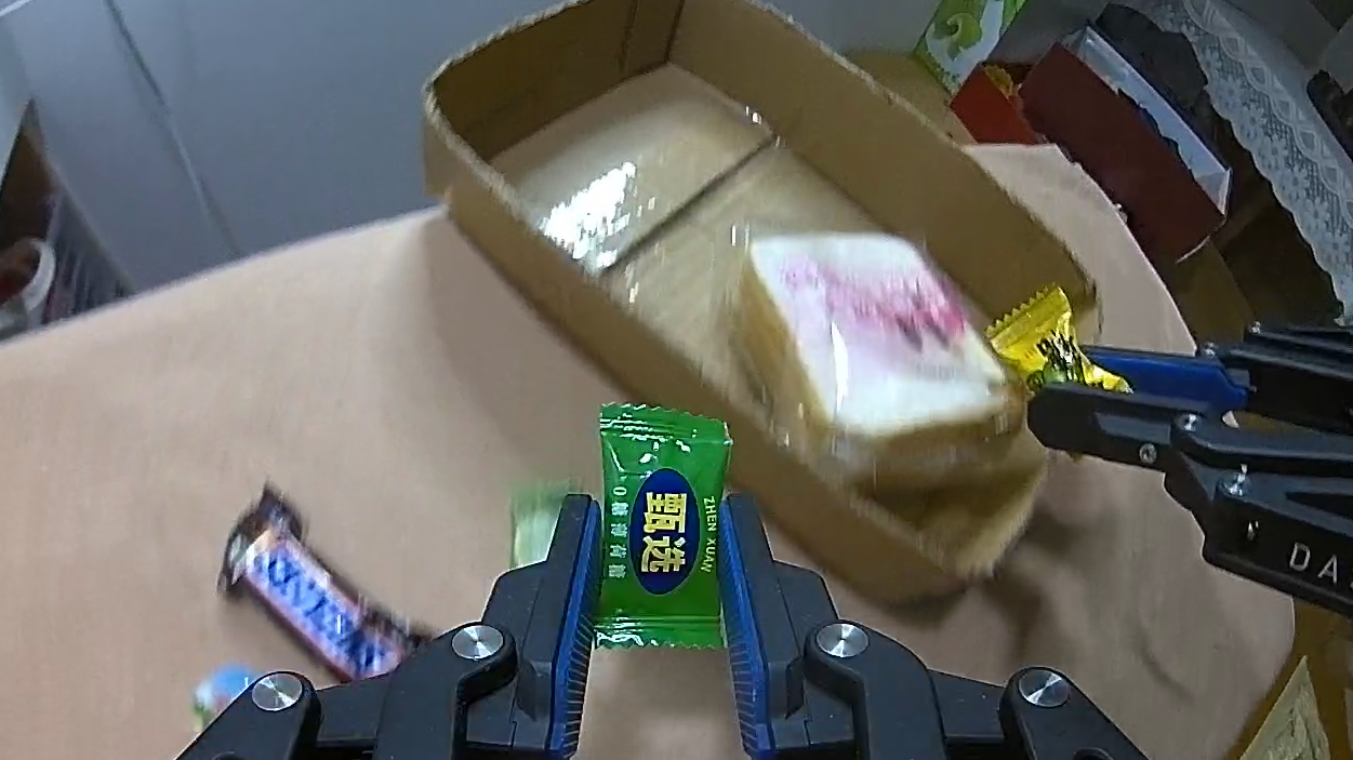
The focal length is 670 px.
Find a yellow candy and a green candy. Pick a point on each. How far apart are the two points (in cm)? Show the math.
Yellow candy: pixel (1035, 340), depth ≈ 17.8 cm
Green candy: pixel (662, 462), depth ≈ 12.0 cm
Offset in the image plane ≈ 11.5 cm
Depth offset = 17.8 - 12.0 = 5.8 cm
Straight-line distance = sqrt(offset in the image plane^2 + depth offset^2) = sqrt(11.5^2 + 5.8^2) = 12.9 cm
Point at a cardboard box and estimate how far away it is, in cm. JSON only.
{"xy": [668, 76], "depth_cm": 33.4}
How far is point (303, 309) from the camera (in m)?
0.235
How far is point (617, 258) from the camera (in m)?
0.268
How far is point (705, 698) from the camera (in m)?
0.201
